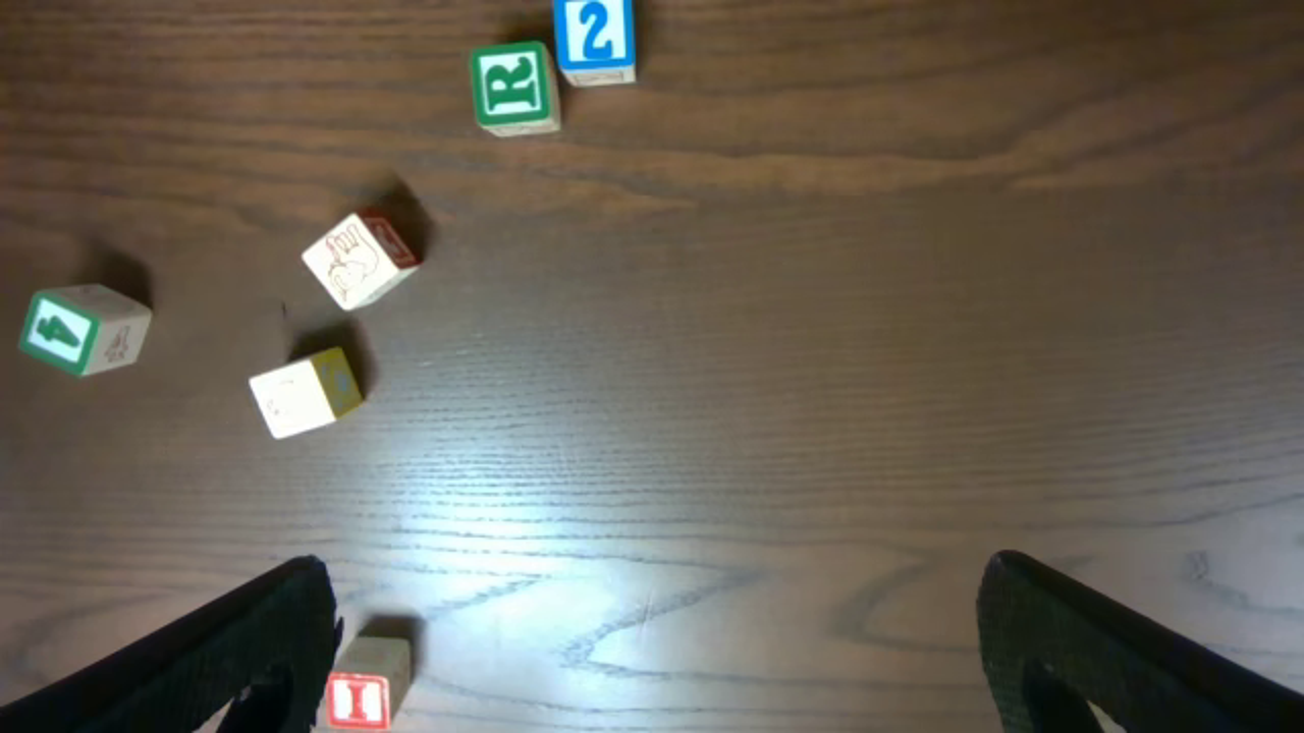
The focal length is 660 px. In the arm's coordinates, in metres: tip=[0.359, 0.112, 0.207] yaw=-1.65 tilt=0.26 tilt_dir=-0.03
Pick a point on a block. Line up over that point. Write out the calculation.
Block: pixel (88, 324)
Going straight down, the gripper lands at: (654, 361)
Offset right in the image ≈ -0.243 m
Offset up in the image ≈ 0.020 m
Image right, in the arm's axes = (cos(yaw), sin(yaw)) = (cos(-1.65), sin(-1.65)) = (-0.079, -0.997)
Image up, in the arm's axes = (-sin(yaw), cos(yaw)) = (0.997, -0.079)
Move = offset right * image right + offset up * image up = -0.243 * (-0.079, -0.997) + 0.020 * (0.997, -0.079) = (0.039, 0.241) m
New position = tip + move = (0.359, 0.112) + (0.039, 0.241) = (0.398, 0.353) m
Distance to move = sqrt(0.039^2 + 0.241^2) = 0.244 m
Already lined up (within 0.02 m)? 0.244 >= 0.02, so no
